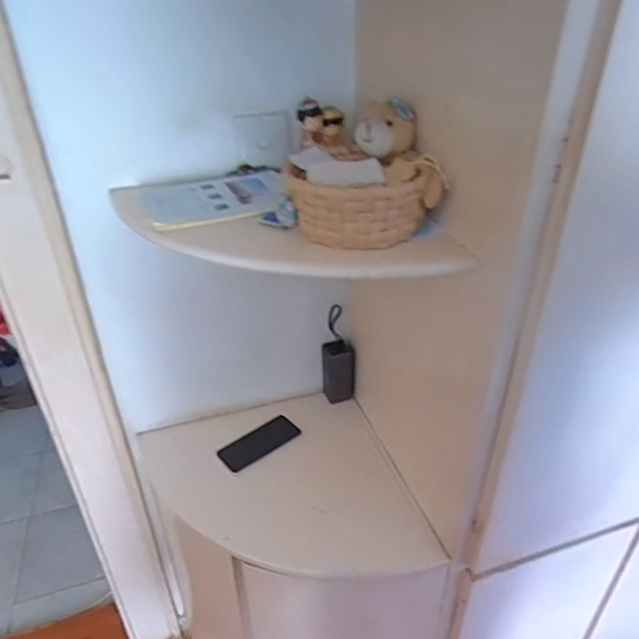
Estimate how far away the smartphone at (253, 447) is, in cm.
100.2
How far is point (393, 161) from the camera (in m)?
0.603
